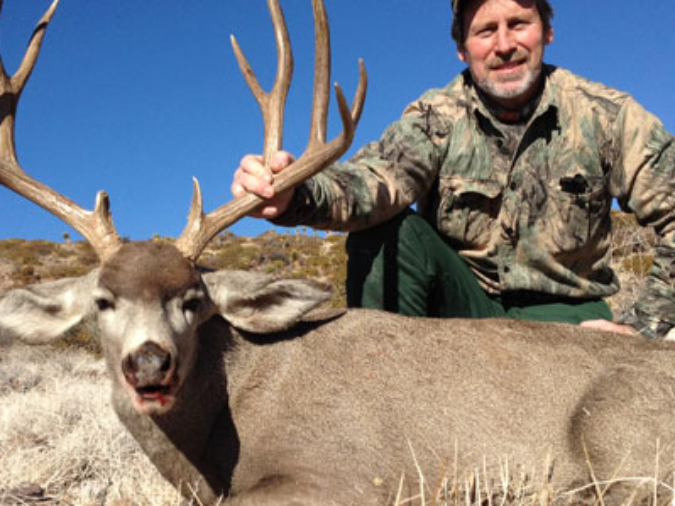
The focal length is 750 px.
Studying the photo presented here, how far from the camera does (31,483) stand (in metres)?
4.56

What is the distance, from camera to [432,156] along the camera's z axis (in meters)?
5.44

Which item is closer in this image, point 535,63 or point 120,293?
point 120,293

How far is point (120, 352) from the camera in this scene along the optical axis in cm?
334

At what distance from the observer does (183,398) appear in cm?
351

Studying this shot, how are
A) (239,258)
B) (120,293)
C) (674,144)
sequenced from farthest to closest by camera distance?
(239,258)
(674,144)
(120,293)

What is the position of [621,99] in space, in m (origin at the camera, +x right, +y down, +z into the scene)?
(1.96, -1.06, 5.46)

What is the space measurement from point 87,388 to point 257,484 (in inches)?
220

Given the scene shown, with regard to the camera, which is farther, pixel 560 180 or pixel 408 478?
pixel 560 180

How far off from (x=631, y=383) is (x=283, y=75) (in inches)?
95.5

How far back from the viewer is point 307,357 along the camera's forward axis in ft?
12.4

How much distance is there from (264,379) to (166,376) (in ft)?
2.57

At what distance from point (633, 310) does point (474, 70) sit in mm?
2021

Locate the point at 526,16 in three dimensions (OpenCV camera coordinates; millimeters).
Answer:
(1328, -1669, 5552)

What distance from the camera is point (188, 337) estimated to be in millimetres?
3483

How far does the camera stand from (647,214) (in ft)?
17.9

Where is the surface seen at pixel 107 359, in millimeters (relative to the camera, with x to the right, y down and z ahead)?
(-1136, 525, 3583)

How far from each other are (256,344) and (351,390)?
59cm

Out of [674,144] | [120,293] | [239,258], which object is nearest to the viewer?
[120,293]

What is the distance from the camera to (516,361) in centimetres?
372

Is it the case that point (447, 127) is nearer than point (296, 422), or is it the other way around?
point (296, 422)

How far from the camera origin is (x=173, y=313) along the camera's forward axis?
3423 mm

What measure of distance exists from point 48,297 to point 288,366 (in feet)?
4.27
